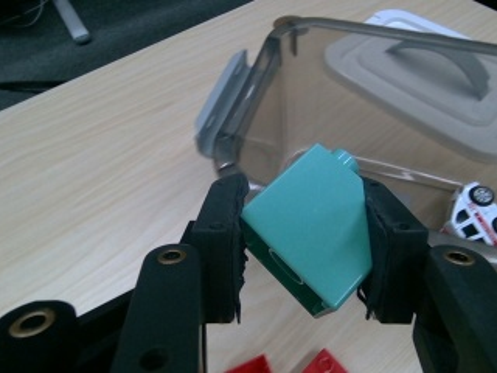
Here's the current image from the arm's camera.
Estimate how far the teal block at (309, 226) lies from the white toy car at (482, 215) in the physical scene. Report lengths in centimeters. Approx. 22.4 centimeters.
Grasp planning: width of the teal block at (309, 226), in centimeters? Approx. 3.5 centimeters.
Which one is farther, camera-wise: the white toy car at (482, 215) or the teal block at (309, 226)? The white toy car.
